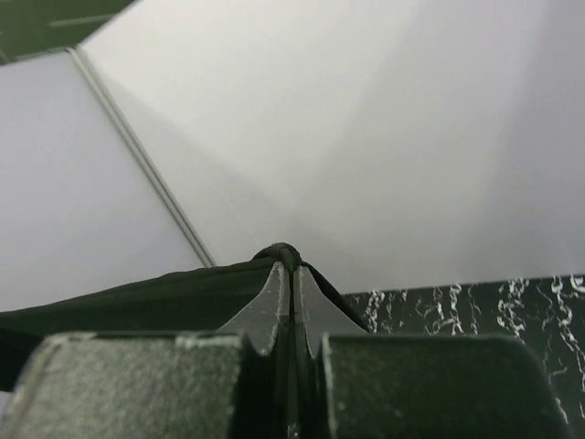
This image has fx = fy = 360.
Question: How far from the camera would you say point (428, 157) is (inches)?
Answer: The depth is 30.8in.

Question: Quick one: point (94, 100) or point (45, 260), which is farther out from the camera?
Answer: Point (94, 100) is further.

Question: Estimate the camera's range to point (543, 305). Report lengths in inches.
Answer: Depth: 30.7in.

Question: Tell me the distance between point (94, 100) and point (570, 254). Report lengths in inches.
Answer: Roughly 49.9in.

